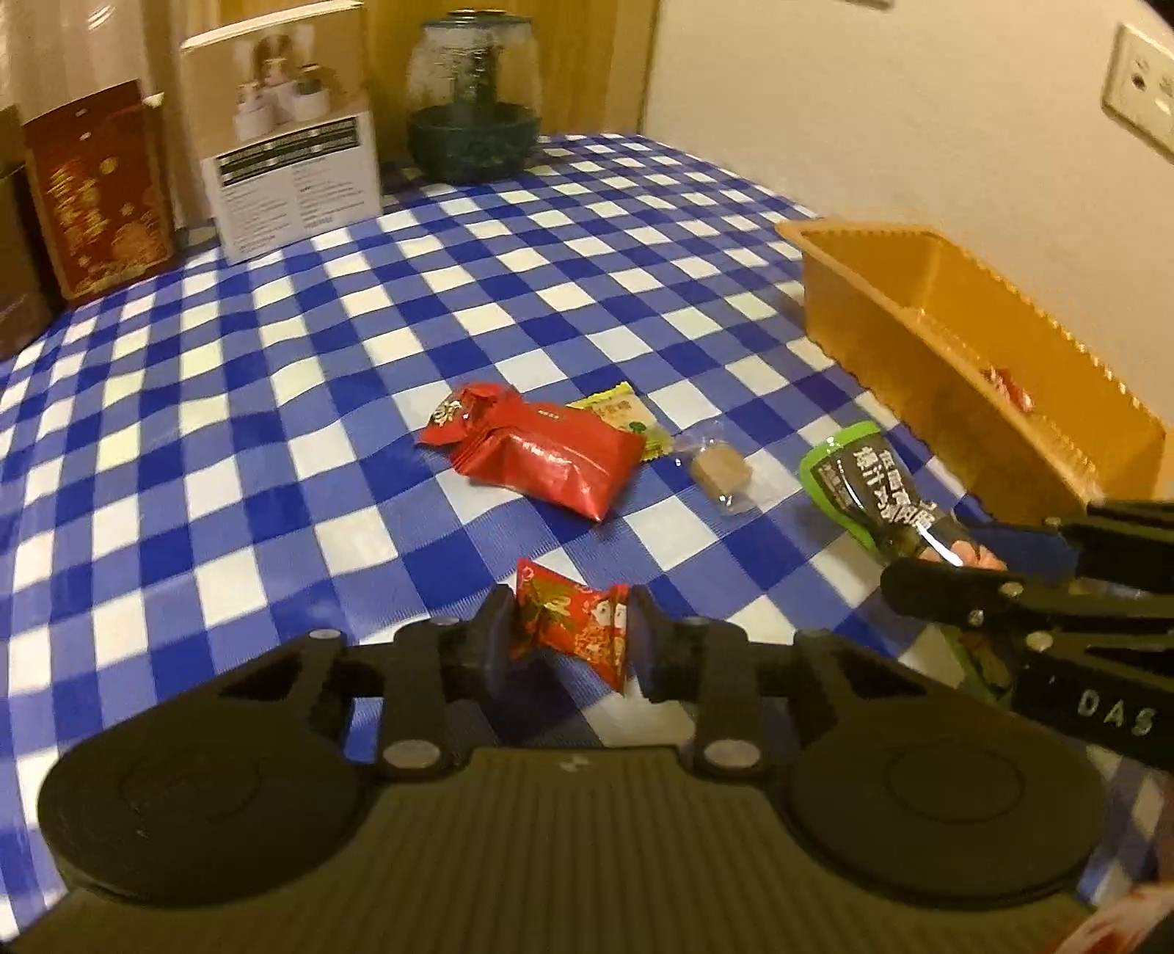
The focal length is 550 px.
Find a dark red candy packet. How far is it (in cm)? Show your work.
Pixel: (548, 452)
Edge pixels: (477, 426), (629, 478)
Size in the image = √((629 − 477)² + (478 − 426)²) = 161 px
Physical size ≈ 6.4 cm
Distance from the camera = focal length × physical size ÷ size in the image = 550 × 6.4 ÷ 161 = 21.9 cm
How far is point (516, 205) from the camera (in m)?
0.423
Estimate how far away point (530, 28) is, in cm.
37.1
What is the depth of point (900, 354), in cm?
24.7
